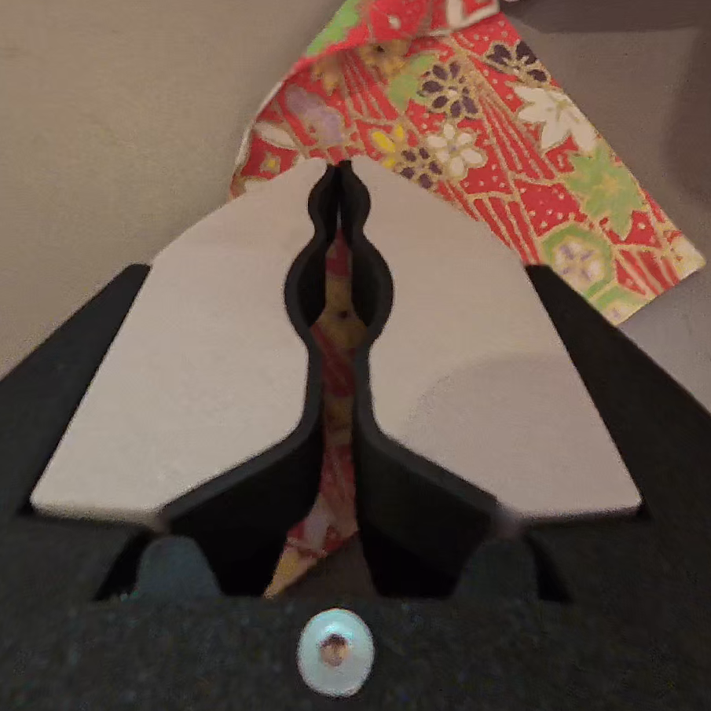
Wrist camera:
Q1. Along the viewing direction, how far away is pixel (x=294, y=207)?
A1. Looks like 10.4 centimeters.

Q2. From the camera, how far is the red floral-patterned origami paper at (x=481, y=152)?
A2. Somewhere near 14.1 centimeters.

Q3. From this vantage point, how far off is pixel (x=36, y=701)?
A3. The camera is 5.3 centimeters from pixel (x=36, y=701).

